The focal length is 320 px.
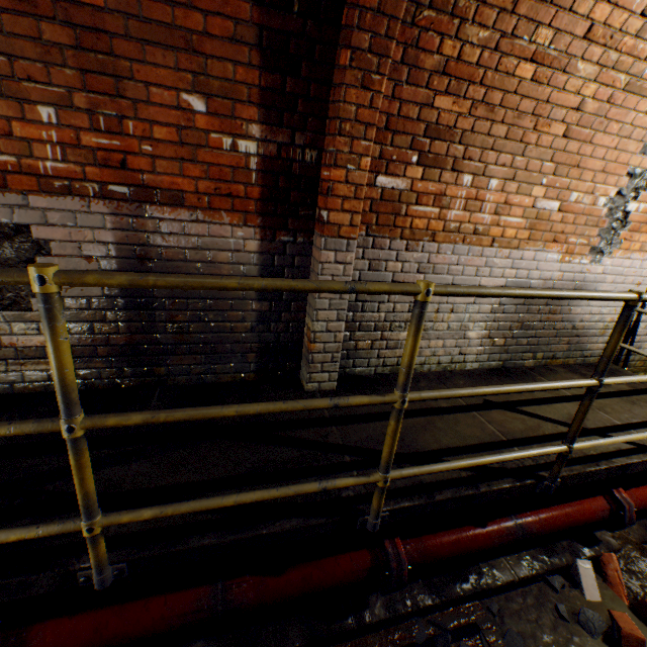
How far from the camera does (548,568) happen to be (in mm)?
2420

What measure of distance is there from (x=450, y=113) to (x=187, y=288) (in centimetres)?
235

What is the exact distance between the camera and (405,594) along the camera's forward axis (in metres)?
2.14

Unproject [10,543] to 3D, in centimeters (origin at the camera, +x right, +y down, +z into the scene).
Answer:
(-134, 94, 138)

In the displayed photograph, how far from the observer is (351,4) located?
5.75 feet

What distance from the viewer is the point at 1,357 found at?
2.21 meters

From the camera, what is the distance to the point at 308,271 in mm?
2578

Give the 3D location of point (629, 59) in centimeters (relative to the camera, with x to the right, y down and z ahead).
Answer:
(223, -193, 236)

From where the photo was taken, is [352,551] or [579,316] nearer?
[352,551]

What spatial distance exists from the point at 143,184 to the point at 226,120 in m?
0.66

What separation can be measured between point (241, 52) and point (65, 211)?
1.43 metres

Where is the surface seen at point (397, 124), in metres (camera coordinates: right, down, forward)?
(0.53, -1.41, 2.29)

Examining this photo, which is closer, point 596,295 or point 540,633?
point 596,295

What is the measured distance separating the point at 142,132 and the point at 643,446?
4.19 meters

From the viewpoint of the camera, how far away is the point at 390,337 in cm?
304

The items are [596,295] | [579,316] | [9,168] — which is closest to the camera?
[596,295]

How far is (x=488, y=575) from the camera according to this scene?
2.32 metres

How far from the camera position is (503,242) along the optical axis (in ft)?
9.79

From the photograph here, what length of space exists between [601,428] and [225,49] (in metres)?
3.86

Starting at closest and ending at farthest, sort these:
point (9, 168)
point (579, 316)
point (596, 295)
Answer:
point (596, 295), point (9, 168), point (579, 316)

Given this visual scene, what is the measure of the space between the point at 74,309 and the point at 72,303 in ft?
0.14

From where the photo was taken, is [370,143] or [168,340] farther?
[168,340]

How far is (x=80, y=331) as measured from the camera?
228 cm
